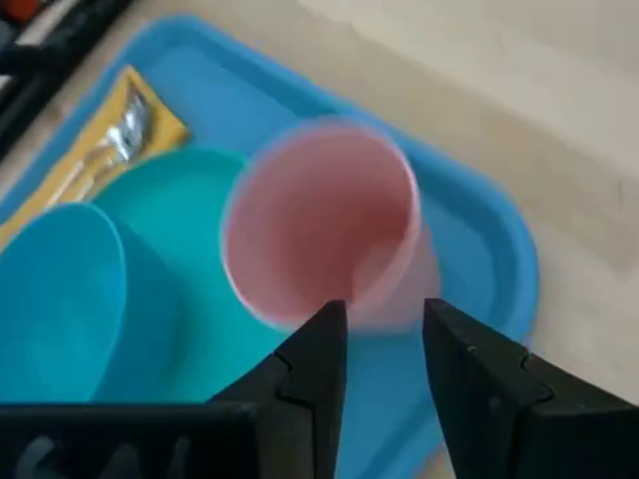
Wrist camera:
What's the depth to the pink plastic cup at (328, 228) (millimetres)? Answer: 216
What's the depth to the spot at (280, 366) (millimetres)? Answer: 70
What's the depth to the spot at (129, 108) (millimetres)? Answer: 417
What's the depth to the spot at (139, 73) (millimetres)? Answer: 433
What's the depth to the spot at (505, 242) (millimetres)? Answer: 219
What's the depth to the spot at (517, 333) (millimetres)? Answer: 199
